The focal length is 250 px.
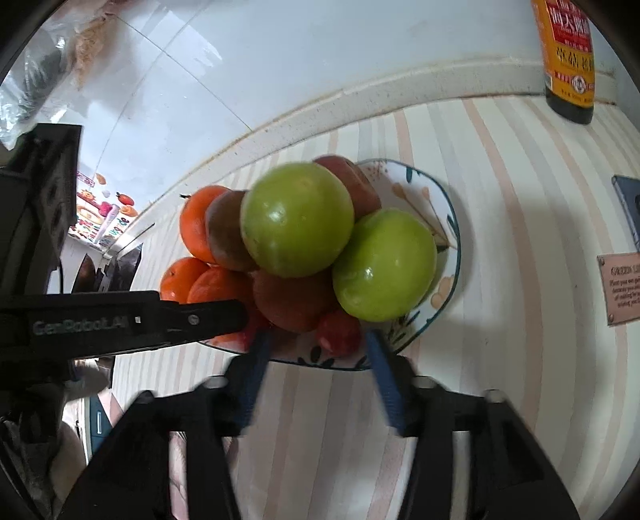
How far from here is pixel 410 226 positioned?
11.2 centimetres

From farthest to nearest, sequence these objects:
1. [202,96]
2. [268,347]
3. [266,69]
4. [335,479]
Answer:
[202,96], [266,69], [335,479], [268,347]

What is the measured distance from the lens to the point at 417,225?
0.113m

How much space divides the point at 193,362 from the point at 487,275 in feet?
0.980

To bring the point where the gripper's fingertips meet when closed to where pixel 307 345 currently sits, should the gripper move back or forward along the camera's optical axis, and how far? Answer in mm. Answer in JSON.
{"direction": "forward", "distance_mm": 31}

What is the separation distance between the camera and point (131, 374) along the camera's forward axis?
34.3cm

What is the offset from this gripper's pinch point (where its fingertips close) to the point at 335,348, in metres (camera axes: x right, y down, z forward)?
(0.008, 0.006, 0.004)

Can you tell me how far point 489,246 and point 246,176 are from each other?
33.5 cm

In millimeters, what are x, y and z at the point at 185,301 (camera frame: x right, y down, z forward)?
(-124, 28, 205)

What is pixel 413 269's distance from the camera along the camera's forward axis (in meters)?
0.109

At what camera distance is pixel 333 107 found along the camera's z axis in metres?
0.251

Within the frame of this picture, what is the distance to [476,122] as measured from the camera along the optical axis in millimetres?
174

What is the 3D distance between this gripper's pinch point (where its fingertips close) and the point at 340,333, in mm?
11

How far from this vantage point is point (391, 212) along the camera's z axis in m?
0.117

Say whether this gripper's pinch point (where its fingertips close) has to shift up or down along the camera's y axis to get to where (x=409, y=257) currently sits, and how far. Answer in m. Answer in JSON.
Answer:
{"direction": "up", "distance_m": 0.043}

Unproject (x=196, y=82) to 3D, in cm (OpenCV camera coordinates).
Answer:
(-16.1, -24.7, 22.3)

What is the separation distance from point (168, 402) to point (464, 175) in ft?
0.763

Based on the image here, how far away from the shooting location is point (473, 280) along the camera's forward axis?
136mm

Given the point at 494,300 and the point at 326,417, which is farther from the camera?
the point at 326,417

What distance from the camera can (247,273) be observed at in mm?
185

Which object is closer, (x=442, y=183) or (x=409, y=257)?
(x=409, y=257)

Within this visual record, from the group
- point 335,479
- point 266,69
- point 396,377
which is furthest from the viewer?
point 266,69

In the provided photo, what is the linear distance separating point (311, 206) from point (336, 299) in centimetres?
6.9

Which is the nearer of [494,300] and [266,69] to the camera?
[494,300]

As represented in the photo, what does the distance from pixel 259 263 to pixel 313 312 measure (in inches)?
1.78

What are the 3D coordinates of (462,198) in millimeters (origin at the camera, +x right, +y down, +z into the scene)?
(109, -56, 160)

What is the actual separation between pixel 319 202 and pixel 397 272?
0.157ft
